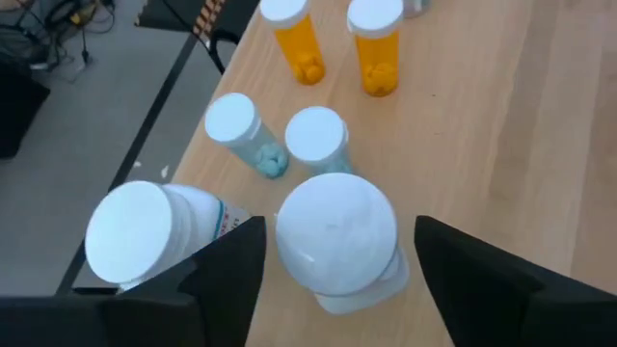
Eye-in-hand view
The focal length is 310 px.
- How should I move, left or right, to get my gripper in line with the larger white bottle at (146, 231)? Return JSON.
- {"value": "left"}
- distance gripper fingertips→the white-capped bottle at (337, 242)? In millimeters, please. Return JSON.
- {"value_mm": 18}
- camera to the larger white bottle at (146, 231) distance pls
In millimeters, please. Return JSON.
- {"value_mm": 113}
